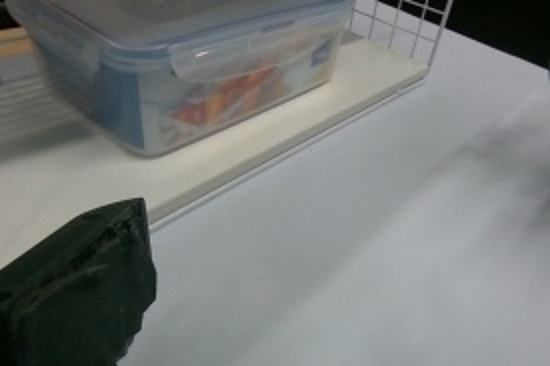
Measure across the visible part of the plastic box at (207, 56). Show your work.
Actual span: about 19.7 cm
Opposite edges: (41, 63), (337, 52)
Span in the image = sqrt((337 - 41)^2 + (63 - 52)^2) = 296 px
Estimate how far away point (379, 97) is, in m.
0.364
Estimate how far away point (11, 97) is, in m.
0.277
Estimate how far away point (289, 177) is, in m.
0.280
